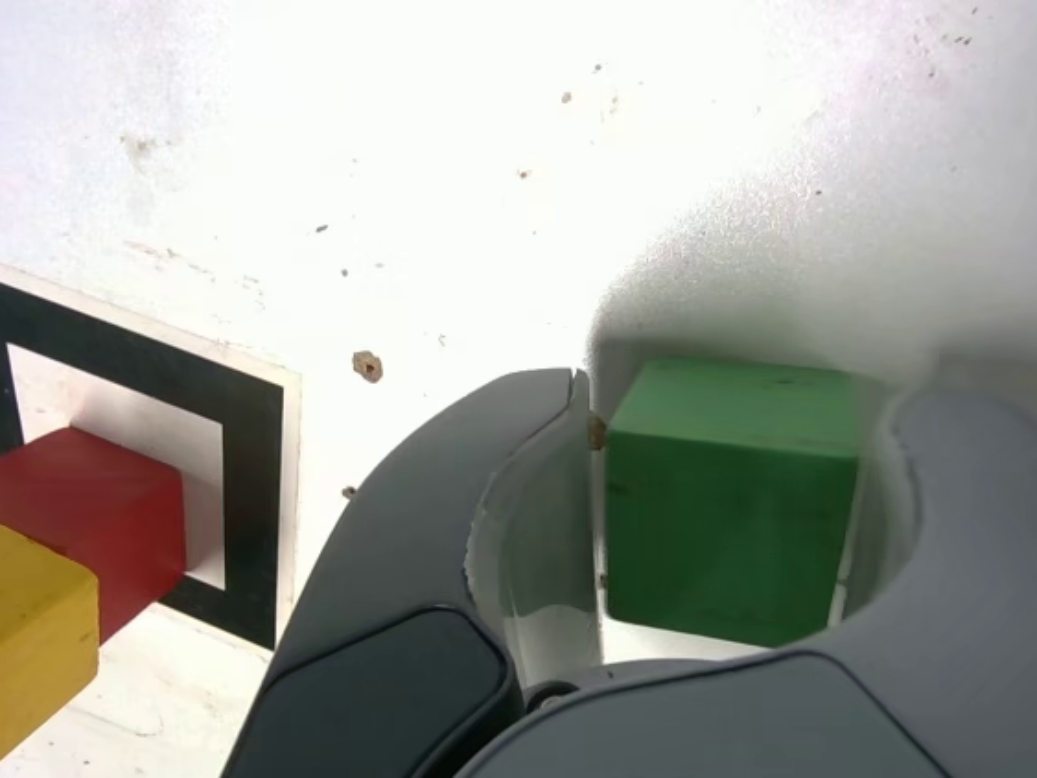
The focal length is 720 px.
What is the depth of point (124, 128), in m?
0.161
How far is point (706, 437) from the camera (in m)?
0.113
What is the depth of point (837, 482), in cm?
10.9
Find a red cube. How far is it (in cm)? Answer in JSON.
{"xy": [98, 509], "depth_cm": 18.6}
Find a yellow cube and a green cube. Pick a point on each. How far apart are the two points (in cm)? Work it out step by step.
Yellow cube: pixel (35, 627), depth: about 15.8 cm
Green cube: pixel (734, 498), depth: about 11.4 cm
Gap in the image plane: about 14.9 cm
Depth gap = 15.8 - 11.4 = 4.4 cm
Straight-line distance = sqrt(gap in the image plane^2 + depth gap^2) = sqrt(14.9^2 + 4.4^2) = 15.5 cm
